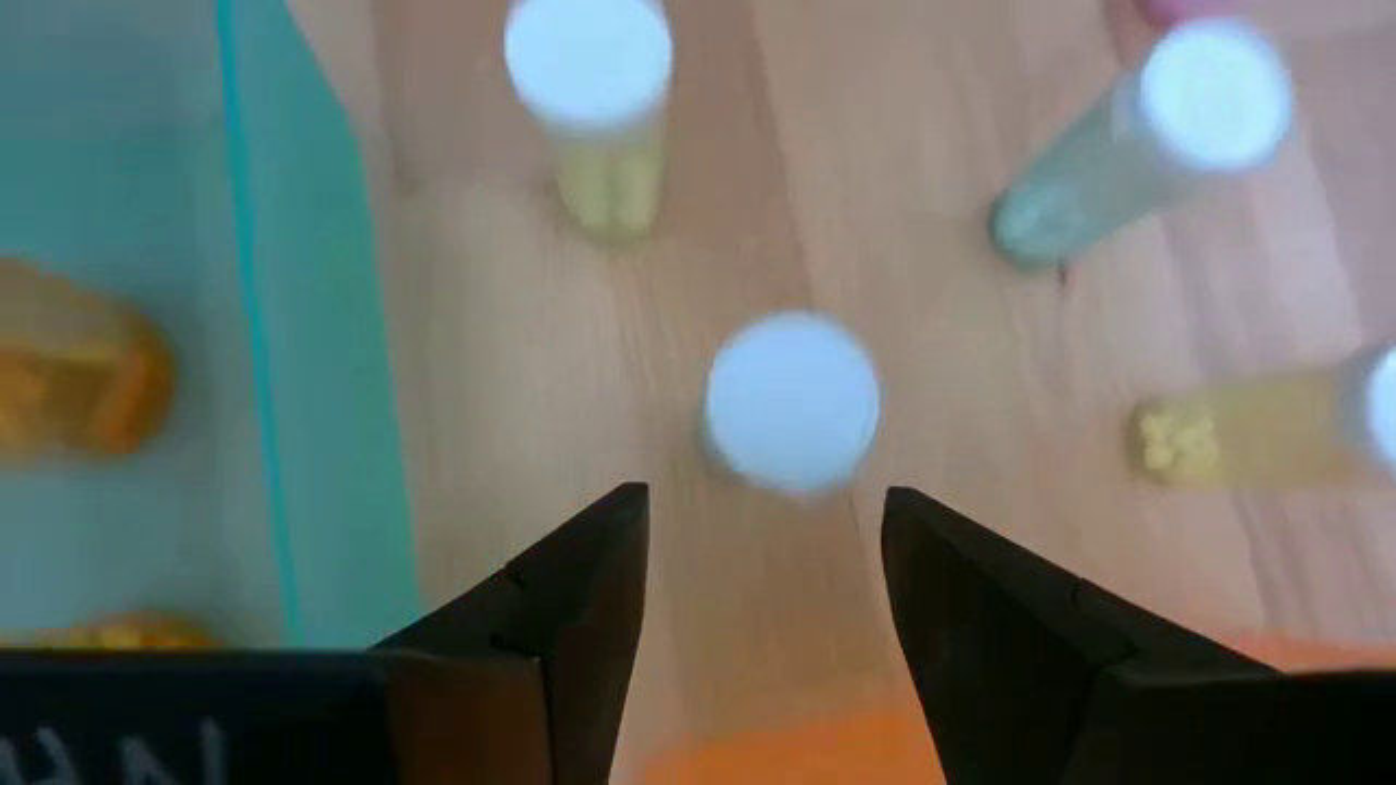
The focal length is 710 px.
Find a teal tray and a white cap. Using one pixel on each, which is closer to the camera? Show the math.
Teal tray: at (182, 171), depth ~ 16.3 cm
White cap: at (792, 406), depth ~ 10.2 cm
Compare the depths: 10.2 < 16.3
Closer: white cap
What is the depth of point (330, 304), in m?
0.162
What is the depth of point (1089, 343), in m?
0.172
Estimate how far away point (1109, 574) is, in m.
0.165
